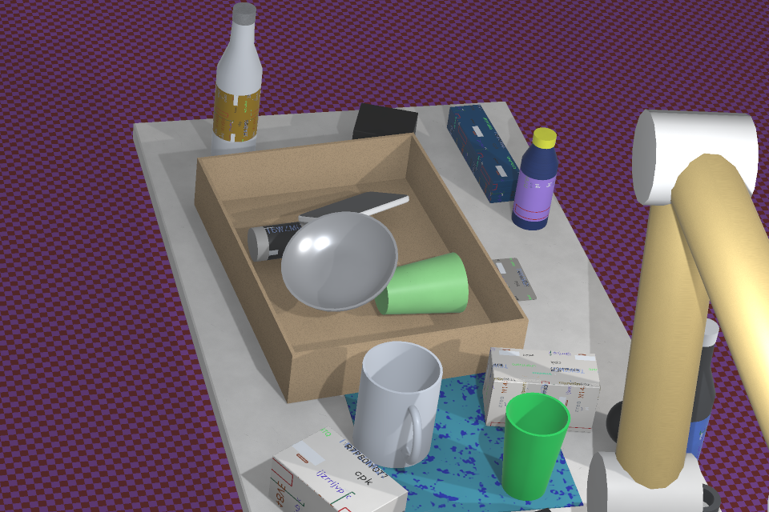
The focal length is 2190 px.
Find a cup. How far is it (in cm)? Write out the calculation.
Location: (426, 287)
Opposite edges: (388, 284), (467, 282)
Apparent span = √((467 − 388)² + (284 − 282)²) = 79 px
Actual span ≈ 9.9 cm
Depth = focal length × actual span ÷ apparent span = 2190 × 9.9 ÷ 79 = 274.4 cm
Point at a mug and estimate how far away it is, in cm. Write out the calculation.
Location: (396, 404)
Opposite edges: (386, 467), (406, 342)
Apparent span = √((406 − 386)² + (467 − 342)²) = 127 px
Actual span ≈ 14.5 cm
Depth = focal length × actual span ÷ apparent span = 2190 × 14.5 ÷ 127 = 250.0 cm
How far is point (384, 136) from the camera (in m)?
2.909
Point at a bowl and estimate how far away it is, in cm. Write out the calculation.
Location: (340, 261)
Opposite edges: (281, 262), (396, 262)
Apparent span = 396 − 281 = 115 px
Actual span ≈ 14.3 cm
Depth = focal length × actual span ÷ apparent span = 2190 × 14.3 ÷ 115 = 272.3 cm
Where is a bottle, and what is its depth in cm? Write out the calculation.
Location: (238, 88)
Opposite edges: (217, 78), (260, 81)
Apparent span = √((260 − 217)² + (81 − 78)²) = 43 px
Actual span ≈ 5.8 cm
Depth = focal length × actual span ÷ apparent span = 2190 × 5.8 ÷ 43 = 295.4 cm
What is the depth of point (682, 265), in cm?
219.8
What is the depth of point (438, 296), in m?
2.691
